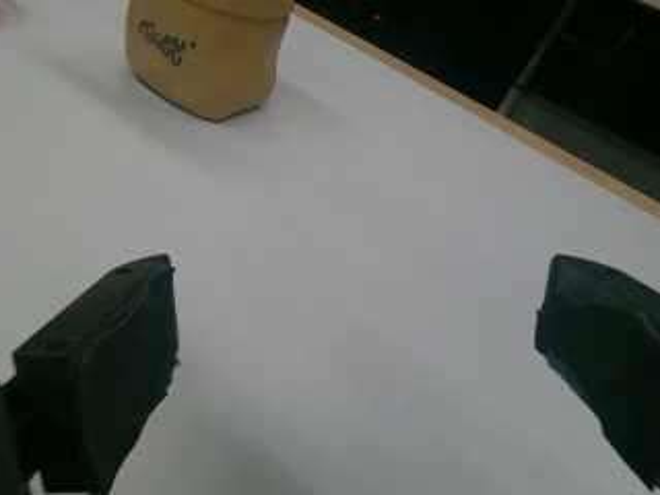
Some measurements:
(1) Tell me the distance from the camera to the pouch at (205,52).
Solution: about 219 mm
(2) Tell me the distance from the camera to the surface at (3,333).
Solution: about 130 mm
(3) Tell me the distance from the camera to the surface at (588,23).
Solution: about 1361 mm
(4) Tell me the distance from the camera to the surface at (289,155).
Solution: about 247 mm
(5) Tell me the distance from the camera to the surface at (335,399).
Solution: about 148 mm
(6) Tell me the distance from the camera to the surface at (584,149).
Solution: about 1530 mm
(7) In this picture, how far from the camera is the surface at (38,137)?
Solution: about 194 mm
